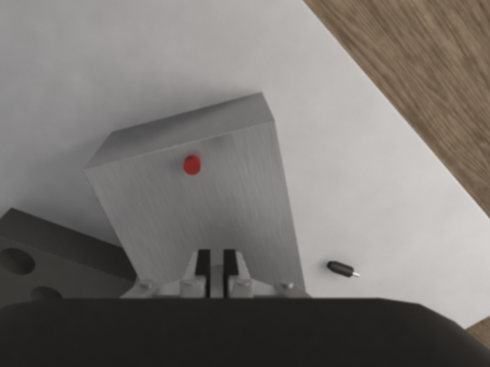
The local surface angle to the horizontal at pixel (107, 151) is 90°.
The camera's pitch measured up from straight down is 28°.
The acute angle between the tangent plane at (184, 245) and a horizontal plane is 0°.
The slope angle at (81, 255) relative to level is 90°.
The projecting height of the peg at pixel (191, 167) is 0.7 cm.
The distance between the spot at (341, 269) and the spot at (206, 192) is 19.7 cm.
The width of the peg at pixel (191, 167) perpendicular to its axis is 1.1 cm.
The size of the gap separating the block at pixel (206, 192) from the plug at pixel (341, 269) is 3.8 cm.
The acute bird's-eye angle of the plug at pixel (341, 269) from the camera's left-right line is 25°.
